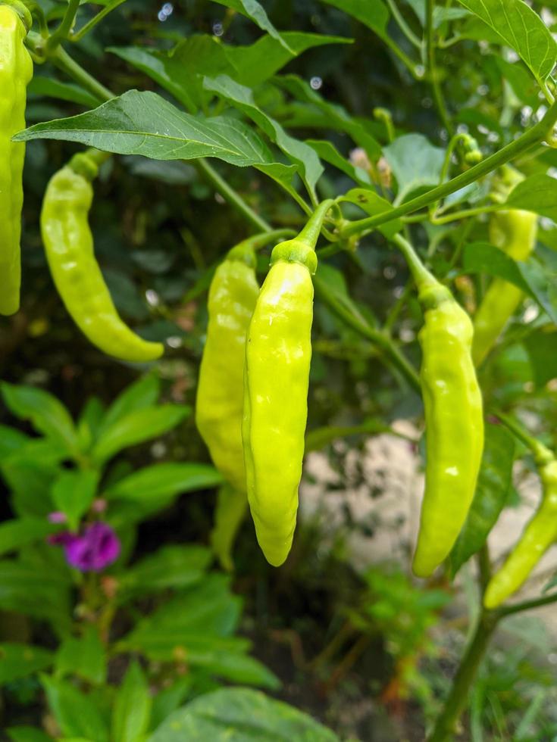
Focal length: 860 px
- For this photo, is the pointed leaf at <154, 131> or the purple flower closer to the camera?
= pointed leaf
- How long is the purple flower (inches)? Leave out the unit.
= 1.6
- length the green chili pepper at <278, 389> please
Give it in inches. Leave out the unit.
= 3.5
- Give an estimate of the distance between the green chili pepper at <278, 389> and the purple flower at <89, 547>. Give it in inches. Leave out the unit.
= 13.6
